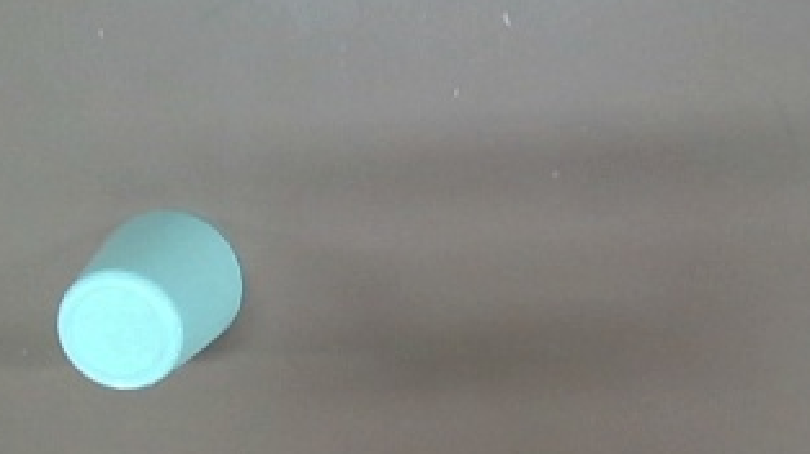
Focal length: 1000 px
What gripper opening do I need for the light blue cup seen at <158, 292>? The light blue cup seen at <158, 292>: about 6.5 cm.
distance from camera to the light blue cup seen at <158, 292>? Roughly 44.1 cm.
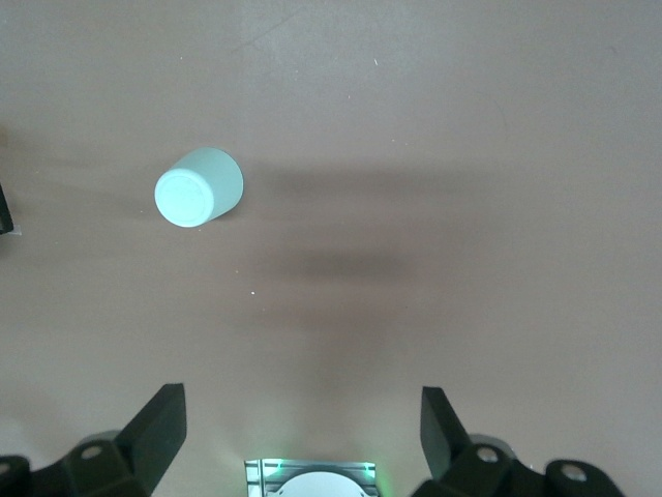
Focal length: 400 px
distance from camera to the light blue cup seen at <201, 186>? Roughly 36.7 cm.
